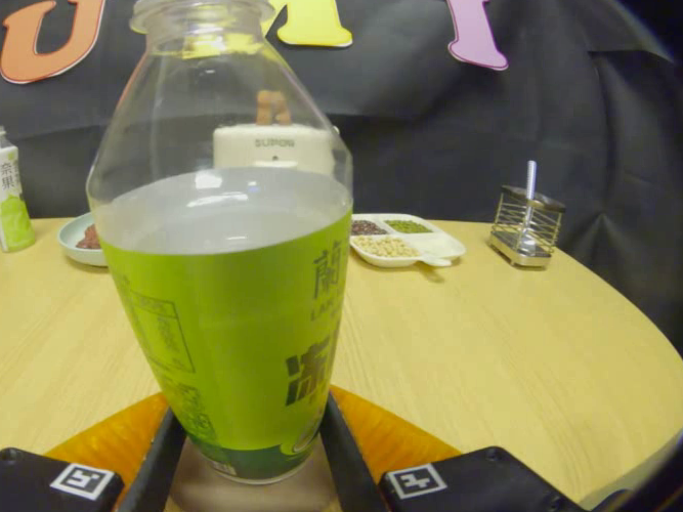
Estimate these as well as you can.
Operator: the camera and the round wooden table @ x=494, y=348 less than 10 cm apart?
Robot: no
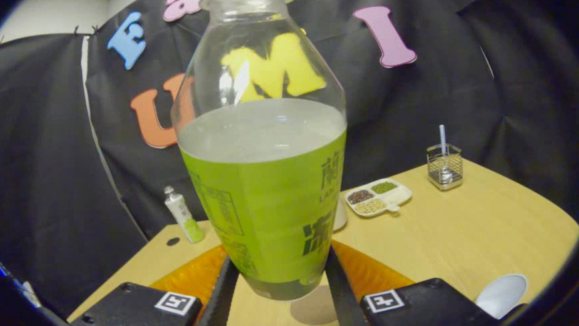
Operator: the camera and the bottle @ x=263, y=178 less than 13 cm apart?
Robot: yes
